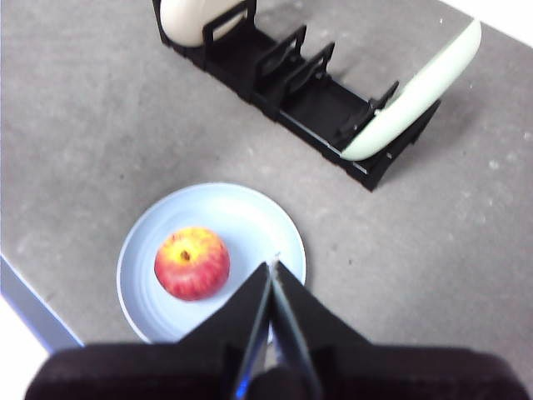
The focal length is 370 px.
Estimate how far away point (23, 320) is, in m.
0.387
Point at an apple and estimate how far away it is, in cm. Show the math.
Position in the image: (192, 262)
Endpoints: (154, 263), (229, 263)
Size in the image = 229 - 154 = 75 px
Real size: about 7.2 cm
Depth = focal length * real size / size in the image = 370 * 7.2 / 75 = 35.5 cm
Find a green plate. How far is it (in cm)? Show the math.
Position in the image: (416, 95)
Endpoints: (406, 85), (428, 107)
Size in the image = sqrt((428 - 406)^2 + (107 - 85)^2) = 31 px
Real size: about 3.1 cm
Depth = focal length * real size / size in the image = 370 * 3.1 / 31 = 37.0 cm
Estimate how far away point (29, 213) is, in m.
0.442
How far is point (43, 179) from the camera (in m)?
0.464
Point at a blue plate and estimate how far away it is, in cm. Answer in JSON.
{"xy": [251, 220], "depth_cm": 45.7}
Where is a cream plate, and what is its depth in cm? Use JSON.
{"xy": [187, 17], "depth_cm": 47.8}
